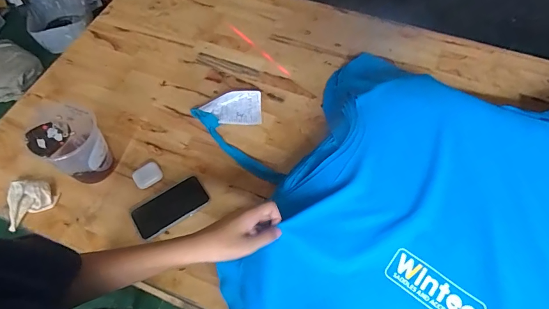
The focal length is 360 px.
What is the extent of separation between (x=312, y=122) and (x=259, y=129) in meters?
0.12

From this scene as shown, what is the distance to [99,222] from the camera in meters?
0.69

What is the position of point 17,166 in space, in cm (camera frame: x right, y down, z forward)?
(-53.8, 2.5, 75.8)

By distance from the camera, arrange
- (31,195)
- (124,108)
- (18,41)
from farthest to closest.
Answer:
(18,41), (124,108), (31,195)

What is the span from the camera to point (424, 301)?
49.2 cm

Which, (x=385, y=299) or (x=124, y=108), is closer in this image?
(x=385, y=299)

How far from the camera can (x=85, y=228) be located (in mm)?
678

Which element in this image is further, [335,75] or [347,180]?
[335,75]

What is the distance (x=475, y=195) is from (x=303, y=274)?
298 mm

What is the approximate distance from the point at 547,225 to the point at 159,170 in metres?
0.66

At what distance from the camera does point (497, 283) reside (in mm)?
497

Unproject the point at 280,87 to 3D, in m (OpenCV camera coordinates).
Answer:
(0.013, -0.154, 0.842)

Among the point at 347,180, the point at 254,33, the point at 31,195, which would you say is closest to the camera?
the point at 347,180

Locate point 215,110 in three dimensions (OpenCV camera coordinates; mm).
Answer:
(-127, -95, 787)

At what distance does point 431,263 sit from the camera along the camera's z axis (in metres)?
0.51

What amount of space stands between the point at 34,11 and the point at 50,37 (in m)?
0.42

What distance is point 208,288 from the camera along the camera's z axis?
2.010ft

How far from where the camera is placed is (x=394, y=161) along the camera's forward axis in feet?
1.95

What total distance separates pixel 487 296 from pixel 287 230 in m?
0.28

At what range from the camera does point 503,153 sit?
0.60 metres

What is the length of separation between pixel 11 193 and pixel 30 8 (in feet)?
6.39

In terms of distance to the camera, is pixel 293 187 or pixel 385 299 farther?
pixel 293 187

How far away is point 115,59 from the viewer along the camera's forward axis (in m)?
0.89
